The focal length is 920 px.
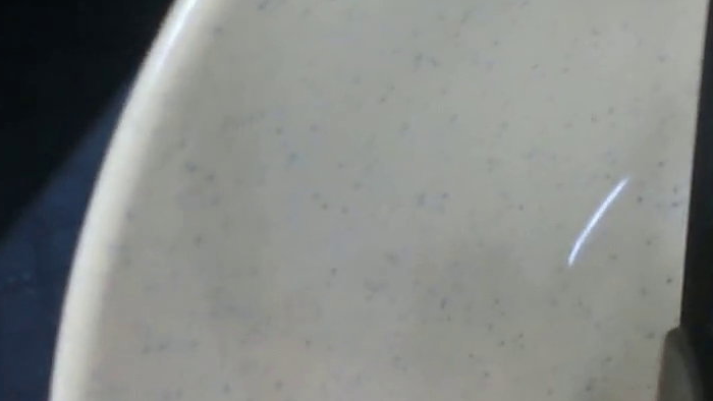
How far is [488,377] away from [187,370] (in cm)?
5.9

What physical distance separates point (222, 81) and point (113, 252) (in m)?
0.021

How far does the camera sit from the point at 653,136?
6.26 inches

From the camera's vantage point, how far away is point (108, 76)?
0.575ft

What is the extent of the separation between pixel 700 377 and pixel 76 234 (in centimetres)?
11.6

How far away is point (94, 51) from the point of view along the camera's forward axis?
0.575 ft

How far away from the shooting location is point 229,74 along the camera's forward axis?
102 mm

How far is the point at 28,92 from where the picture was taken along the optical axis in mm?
175

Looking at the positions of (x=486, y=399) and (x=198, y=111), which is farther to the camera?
(x=486, y=399)

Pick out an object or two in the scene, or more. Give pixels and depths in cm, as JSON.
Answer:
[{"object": "bowl", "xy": [371, 193], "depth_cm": 12.8}]

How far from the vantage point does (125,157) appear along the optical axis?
0.314ft

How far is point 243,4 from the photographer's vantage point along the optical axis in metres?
0.098

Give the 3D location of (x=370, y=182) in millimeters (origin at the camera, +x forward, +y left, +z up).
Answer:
(128, -2, 2)

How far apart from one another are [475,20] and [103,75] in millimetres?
80

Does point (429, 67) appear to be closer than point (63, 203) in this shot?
Yes

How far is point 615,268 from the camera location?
16.2cm

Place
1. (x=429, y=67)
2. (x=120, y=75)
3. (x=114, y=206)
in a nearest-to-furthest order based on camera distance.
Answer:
(x=114, y=206) < (x=429, y=67) < (x=120, y=75)

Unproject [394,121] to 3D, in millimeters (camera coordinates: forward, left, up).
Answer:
(127, -5, 11)
